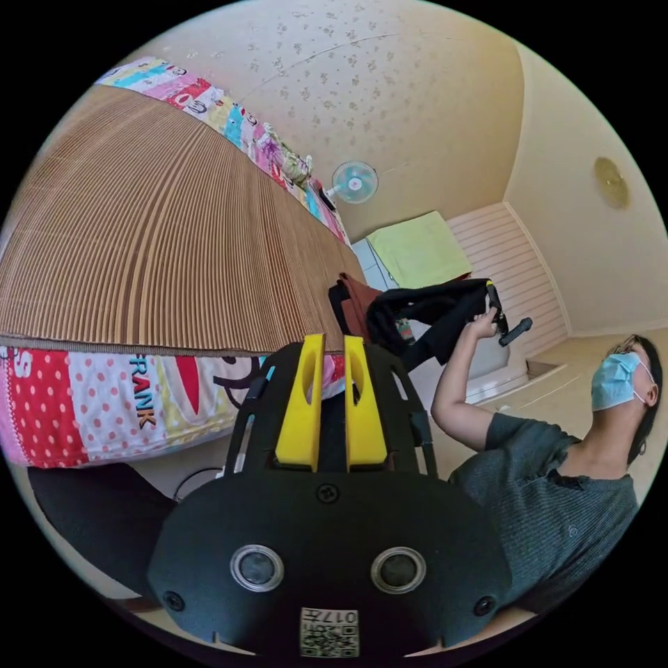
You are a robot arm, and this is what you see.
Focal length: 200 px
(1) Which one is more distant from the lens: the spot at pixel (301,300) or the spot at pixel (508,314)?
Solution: spot at pixel (508,314)
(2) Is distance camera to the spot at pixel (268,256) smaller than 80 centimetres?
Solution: Yes
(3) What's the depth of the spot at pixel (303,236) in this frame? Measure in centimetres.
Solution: 67.4
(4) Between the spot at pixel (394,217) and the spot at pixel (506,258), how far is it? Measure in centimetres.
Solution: 151.9
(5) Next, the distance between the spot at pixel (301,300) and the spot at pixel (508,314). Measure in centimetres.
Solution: 251.3
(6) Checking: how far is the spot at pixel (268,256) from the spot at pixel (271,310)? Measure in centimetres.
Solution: 15.6
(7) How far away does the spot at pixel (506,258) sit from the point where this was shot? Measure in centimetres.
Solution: 178.1
